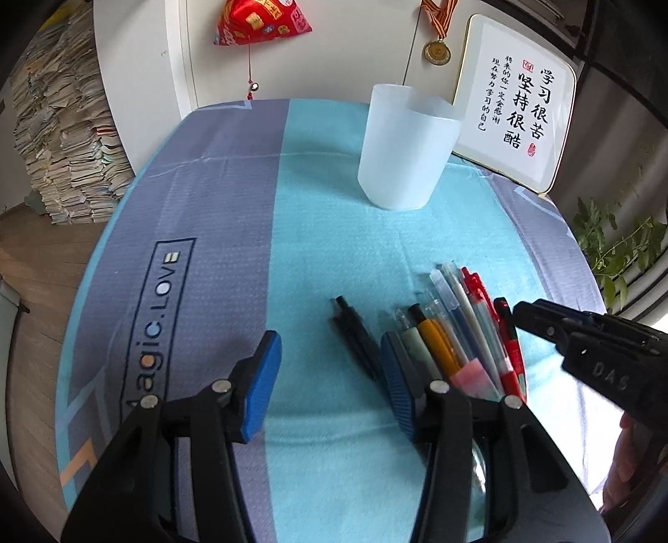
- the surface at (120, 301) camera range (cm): 14.3
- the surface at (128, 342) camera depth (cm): 12.9
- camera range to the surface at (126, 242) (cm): 17.1
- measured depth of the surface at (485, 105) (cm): 24.6
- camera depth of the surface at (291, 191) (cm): 21.9
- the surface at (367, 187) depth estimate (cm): 21.6
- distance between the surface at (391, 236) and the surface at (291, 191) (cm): 9.6
